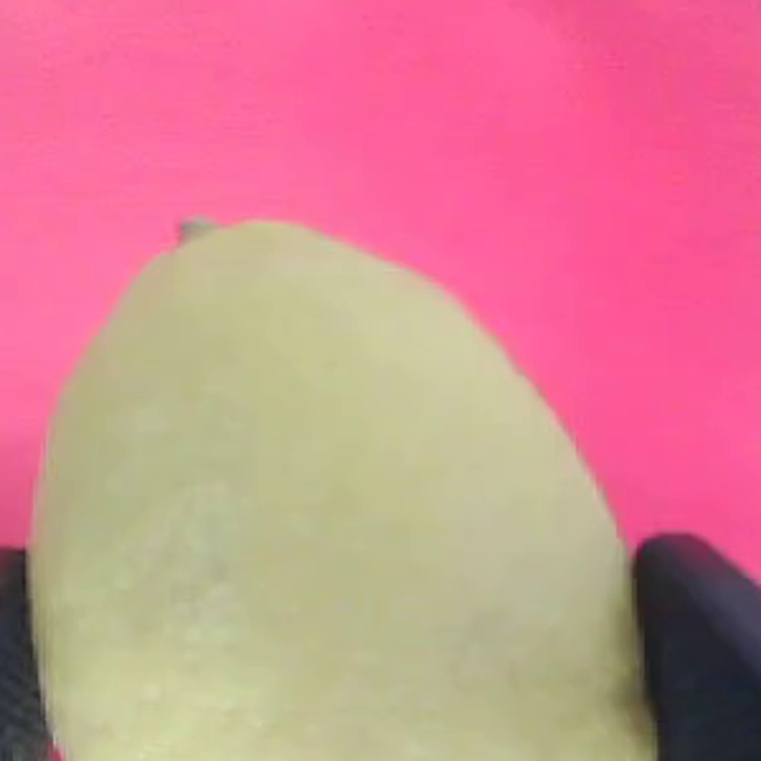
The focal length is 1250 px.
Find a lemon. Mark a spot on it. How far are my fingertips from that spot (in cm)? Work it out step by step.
Where the fingertips would meet: at (333, 636), depth ≈ 12.0 cm
Lemon: at (336, 627), depth ≈ 10.3 cm
Ahead = object depth − fingertip depth = 10.3 − 12.0 = -1.7 cm
Right of the fingertips ≈ 0.0 cm
Down from the fingertips ≈ -0.5 cm
Distance = √(ahead² + right² + down²) = √((-1.7)² + 0.0² + (-0.5)²) = 1.8 cm
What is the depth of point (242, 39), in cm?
27.7
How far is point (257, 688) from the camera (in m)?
0.102
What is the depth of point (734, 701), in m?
0.093
